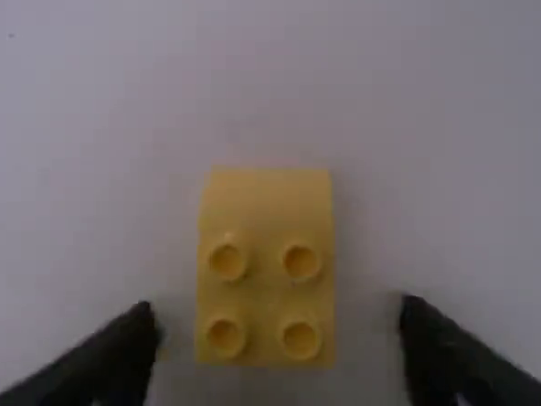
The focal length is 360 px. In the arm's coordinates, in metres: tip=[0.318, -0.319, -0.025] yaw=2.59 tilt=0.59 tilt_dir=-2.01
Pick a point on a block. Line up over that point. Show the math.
Block: pixel (266, 248)
Spot straight below the gripper: (279, 319)
Gap right in the image ≈ -0.001 m
Gap up in the image ≈ 0.019 m
Image right, in the arm's axes = (cos(yaw), sin(yaw)) = (cos(2.59), sin(2.59)) = (-0.852, 0.524)
Image up, in the arm's axes = (-sin(yaw), cos(yaw)) = (-0.524, -0.852)
Move = gap right · image right + gap up · image up = -0.001 · (-0.852, 0.524) + 0.019 · (-0.524, -0.852) = (-0.009, -0.017) m
Target = tip + move = (0.318, -0.319) + (-0.009, -0.017) = (0.309, -0.336) m
Distance to move = √((-0.009)² + (-0.017)²) = 0.019 m
Lined up before the move (within 0.02 m)? 0.019 < 0.02, so yes
